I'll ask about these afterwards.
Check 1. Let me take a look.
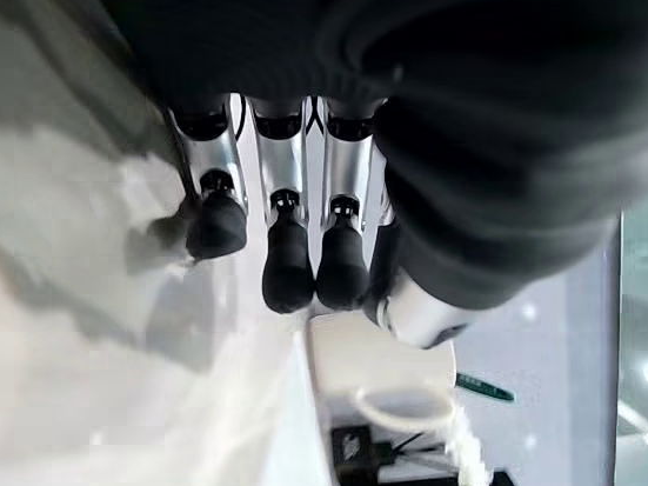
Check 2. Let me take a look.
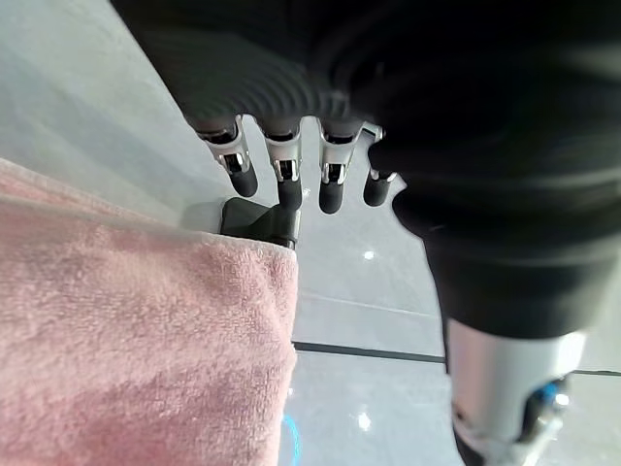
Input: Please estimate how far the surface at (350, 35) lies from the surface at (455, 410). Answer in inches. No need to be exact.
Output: 4 inches.
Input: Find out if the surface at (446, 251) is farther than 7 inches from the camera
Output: No.
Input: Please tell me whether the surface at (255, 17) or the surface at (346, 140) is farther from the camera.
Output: The surface at (346, 140).
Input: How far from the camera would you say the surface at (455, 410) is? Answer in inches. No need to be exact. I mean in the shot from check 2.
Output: 4 inches.
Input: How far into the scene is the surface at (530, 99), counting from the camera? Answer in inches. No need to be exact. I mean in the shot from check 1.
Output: 2 inches.
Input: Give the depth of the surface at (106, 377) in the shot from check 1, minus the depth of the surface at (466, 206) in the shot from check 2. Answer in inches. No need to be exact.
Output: 1 inch.
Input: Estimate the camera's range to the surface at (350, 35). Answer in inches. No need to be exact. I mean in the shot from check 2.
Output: 2 inches.
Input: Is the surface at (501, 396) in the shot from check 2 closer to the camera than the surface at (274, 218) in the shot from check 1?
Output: Yes.
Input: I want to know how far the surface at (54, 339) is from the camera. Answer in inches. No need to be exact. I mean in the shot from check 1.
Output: 3 inches.
